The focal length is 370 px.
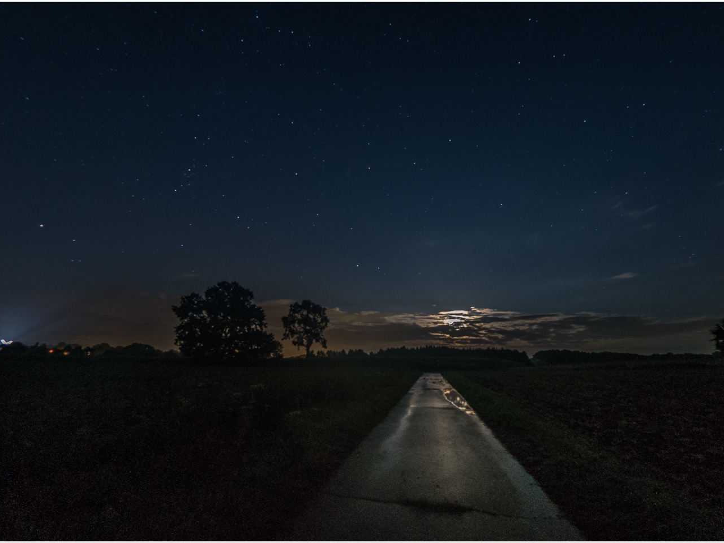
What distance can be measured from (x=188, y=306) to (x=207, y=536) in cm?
6206

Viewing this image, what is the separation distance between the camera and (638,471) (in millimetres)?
9551

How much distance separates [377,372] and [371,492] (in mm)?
52522

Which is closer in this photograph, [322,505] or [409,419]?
[322,505]

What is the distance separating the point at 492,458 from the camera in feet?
35.5

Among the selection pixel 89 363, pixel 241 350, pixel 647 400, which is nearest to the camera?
pixel 647 400

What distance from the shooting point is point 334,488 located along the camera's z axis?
8.11 metres

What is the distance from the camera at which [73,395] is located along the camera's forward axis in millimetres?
14297

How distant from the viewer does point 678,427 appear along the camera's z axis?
15.5 m

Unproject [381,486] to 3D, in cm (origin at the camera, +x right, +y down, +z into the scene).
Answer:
(50, 482, 825)

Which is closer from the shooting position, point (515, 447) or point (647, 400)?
point (515, 447)

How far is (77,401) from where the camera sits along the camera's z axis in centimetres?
1327

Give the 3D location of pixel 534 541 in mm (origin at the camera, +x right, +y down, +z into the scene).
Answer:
(2765, 4286, 5630)

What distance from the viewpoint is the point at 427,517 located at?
6527 millimetres

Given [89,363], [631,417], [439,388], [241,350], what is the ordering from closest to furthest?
[631,417] < [89,363] < [439,388] < [241,350]

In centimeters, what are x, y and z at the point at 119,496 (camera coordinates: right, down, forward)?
(-420, 399, 699)

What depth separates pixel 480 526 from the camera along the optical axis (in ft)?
20.1

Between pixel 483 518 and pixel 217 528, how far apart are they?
4450 millimetres

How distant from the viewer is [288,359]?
7854 cm

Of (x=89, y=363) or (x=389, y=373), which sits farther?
(x=389, y=373)

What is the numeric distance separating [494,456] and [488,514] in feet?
16.6

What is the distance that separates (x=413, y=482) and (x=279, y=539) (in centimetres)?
385

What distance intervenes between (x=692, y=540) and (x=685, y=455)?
24.8 feet
